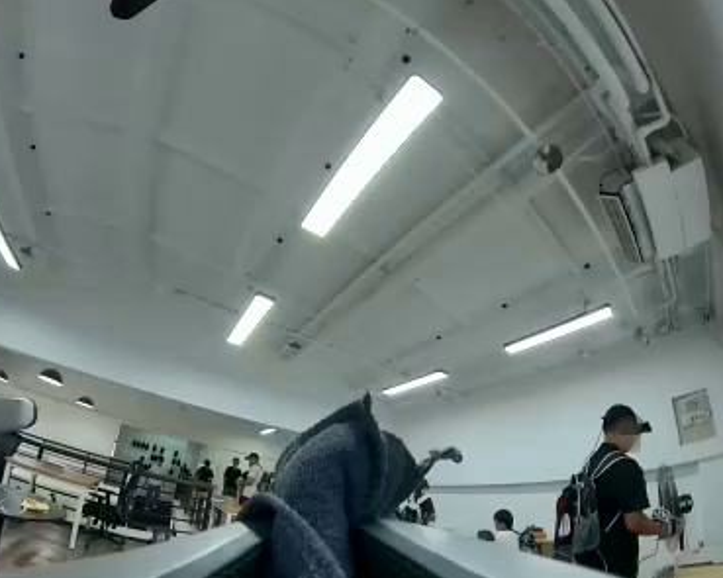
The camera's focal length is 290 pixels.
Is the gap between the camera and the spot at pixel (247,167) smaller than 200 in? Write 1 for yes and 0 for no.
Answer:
1
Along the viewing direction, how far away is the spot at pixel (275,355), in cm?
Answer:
495.1 cm
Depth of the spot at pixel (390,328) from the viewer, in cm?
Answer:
415.0 cm
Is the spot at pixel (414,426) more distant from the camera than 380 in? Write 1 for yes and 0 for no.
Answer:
0
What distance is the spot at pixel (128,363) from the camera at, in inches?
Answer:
132.4 in
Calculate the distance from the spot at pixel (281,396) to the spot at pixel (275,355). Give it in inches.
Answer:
29.5 in
